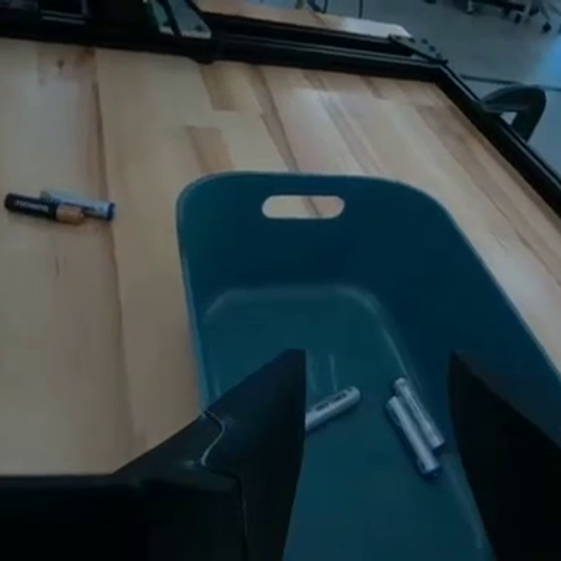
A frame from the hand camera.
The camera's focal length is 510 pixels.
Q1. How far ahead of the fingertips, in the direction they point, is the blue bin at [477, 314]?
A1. About 0.134 meters.

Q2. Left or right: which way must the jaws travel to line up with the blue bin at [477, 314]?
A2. Right, as far as I can tell.

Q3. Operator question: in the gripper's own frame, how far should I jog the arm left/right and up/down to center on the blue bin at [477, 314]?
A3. Go 0.064 meters to the right and 0.047 meters down.

